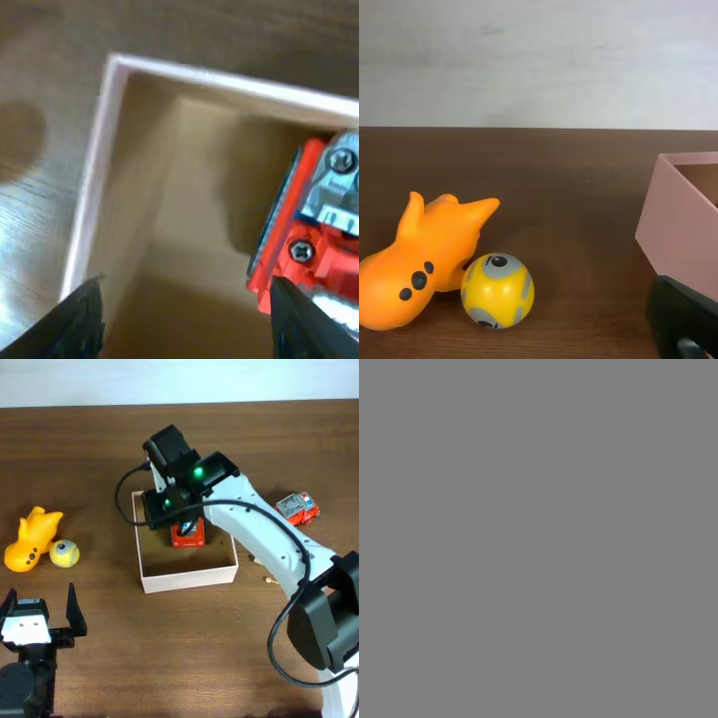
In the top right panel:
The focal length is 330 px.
- need width of the yellow ball at (496, 290)
Tell me briefly.
- Roughly 5.6 cm.
